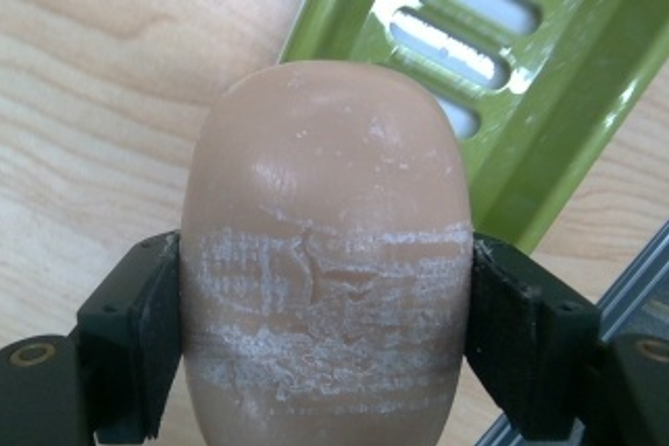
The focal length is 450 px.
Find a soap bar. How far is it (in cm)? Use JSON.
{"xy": [326, 282], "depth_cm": 7.5}
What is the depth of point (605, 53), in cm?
12.6
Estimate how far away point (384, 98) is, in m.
0.08
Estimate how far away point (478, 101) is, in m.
0.14
